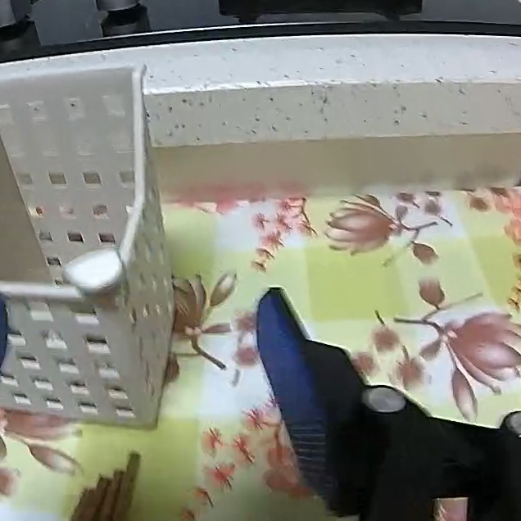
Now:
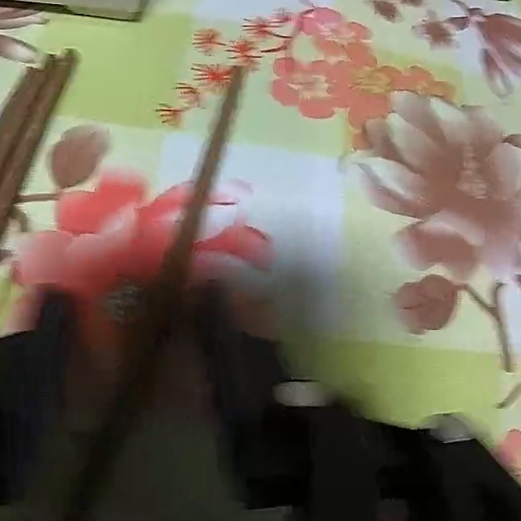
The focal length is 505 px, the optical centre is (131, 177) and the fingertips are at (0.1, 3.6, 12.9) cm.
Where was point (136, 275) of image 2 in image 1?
out of view
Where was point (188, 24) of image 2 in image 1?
[195, 426]
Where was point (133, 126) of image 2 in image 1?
out of view
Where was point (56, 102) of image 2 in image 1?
[113, 520]
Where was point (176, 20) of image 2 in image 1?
[186, 424]
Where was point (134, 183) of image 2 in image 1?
out of view
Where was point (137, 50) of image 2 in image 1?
[157, 459]
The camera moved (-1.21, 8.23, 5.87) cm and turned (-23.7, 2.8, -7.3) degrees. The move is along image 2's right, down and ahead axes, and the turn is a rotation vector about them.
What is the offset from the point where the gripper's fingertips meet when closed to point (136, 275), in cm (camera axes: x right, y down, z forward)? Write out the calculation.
In image 1: out of view, so can't triangulate
Estimated depth ≈ 13.7 cm
Right of the camera = (x − centre x) × depth / focal length = (136 − 131) × 13.7 / 505 = 0.1 cm
Down from the camera = (y − centre y) × depth / focal length = (275 − 177) × 13.7 / 505 = 2.7 cm
From the fingertips = (right, down, depth) − fingertips = (0.1, 2.7, 13.7) − (0.1, 3.6, 12.9) = (0.0, -0.9, 0.8) cm
If I closed now, would that point be between the fingertips? maybe
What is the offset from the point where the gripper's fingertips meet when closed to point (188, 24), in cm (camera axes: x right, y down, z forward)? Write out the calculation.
In image 1: (195, 426)
Lens distortion: too large to triangulate
Estimated depth ≈ 18.8 cm
Right of the camera ≈ 2.2 cm
Down from the camera ≈ -5.9 cm
From the fingertips = (right, down, depth) − fingertips = (2.2, -5.9, 18.8) − (0.1, 3.6, 12.9) = (2.1, -9.5, 5.9) cm
If I closed now, would that point be between the fingertips? no
